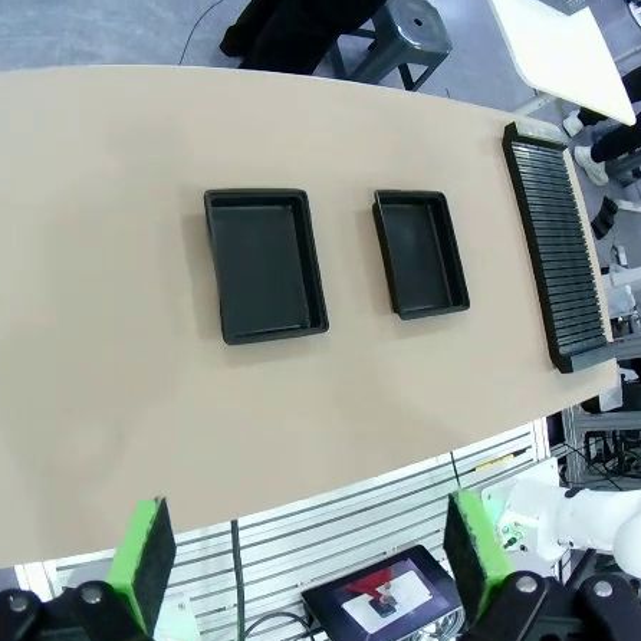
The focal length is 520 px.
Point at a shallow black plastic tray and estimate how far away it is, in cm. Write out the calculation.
Position in the image: (269, 280)
Edges: (216, 268), (314, 255)
Size in the image = √((314 − 216)² + (268 − 255)²) = 99 px
Actual size ≈ 12.7 cm
Depth = focal length × actual size / size in the image = 520 × 12.7 / 99 = 66.7 cm
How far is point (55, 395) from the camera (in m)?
0.522
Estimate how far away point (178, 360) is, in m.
0.591
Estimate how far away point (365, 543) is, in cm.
83.1
